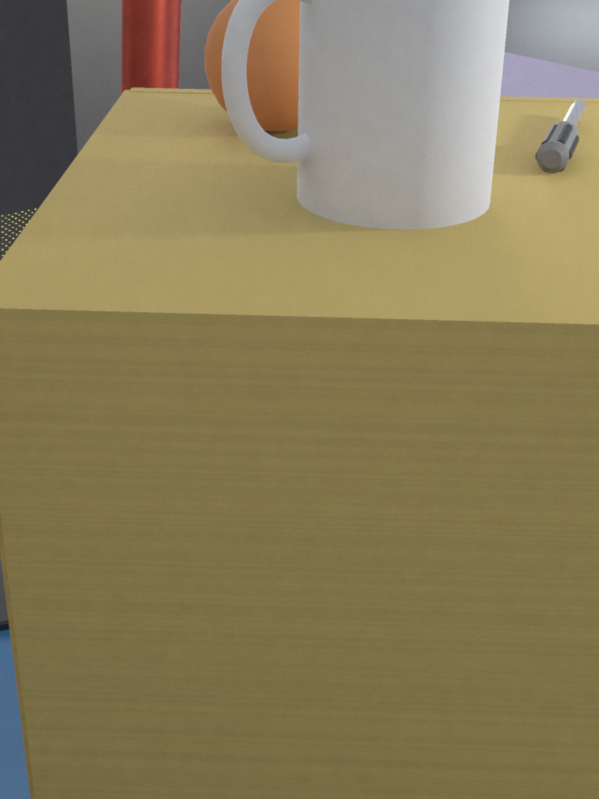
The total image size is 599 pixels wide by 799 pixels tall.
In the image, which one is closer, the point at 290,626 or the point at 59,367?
the point at 59,367

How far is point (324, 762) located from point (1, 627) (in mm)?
422

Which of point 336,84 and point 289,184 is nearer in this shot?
point 336,84

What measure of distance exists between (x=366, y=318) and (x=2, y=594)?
56.5 centimetres

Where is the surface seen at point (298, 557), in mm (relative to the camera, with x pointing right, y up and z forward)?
(0, -60, 443)

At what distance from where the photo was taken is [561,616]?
1.483ft

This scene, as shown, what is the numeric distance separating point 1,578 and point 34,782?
1.338ft

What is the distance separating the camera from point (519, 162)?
57.2cm

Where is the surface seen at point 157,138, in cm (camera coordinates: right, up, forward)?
(-7.3, 13.5, 60.1)

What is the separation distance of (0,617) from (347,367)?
1.741ft

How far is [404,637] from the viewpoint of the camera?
0.459 metres

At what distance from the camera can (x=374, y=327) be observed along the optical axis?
1.306 ft

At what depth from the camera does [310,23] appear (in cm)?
46.6

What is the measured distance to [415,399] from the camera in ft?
1.346

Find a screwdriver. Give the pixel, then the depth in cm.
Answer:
(561, 140), 54.9 cm

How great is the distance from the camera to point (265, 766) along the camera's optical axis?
0.493 metres

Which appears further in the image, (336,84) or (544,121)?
(544,121)

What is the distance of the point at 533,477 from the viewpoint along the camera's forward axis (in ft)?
1.389
